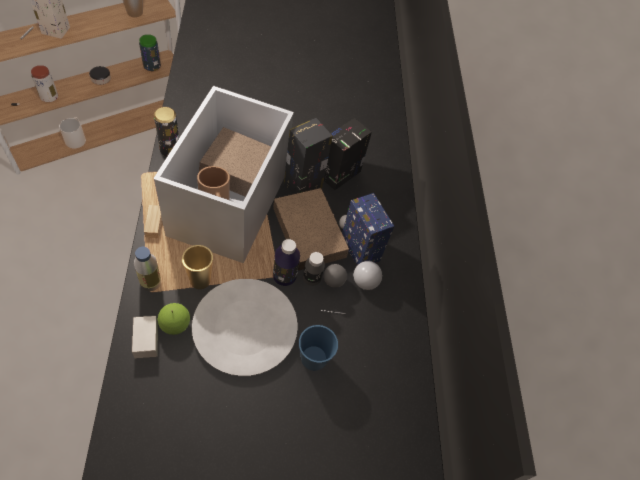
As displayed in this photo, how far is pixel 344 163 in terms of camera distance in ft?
4.63

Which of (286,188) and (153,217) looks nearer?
(153,217)

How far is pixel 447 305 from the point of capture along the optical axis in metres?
1.27

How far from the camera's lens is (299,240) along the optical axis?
1.34m

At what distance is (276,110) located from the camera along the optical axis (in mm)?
1318

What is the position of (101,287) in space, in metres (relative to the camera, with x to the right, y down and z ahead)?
(-0.875, 0.190, 2.272)

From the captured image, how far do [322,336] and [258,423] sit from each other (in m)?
0.22

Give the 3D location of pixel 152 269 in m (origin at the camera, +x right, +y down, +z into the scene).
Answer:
(-0.356, 0.063, 1.205)

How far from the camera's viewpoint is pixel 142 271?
1.20 m

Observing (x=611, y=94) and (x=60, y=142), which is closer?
(x=60, y=142)

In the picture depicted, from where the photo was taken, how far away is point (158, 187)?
46.90 inches

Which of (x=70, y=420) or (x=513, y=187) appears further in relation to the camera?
(x=513, y=187)

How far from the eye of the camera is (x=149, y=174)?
4.741 ft

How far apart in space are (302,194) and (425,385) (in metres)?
0.54

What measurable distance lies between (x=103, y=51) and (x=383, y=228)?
236.4cm

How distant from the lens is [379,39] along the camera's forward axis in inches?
72.58

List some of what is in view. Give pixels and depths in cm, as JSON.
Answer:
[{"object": "box", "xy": [311, 226], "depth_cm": 137.0}]

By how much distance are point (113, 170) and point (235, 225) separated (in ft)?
5.22
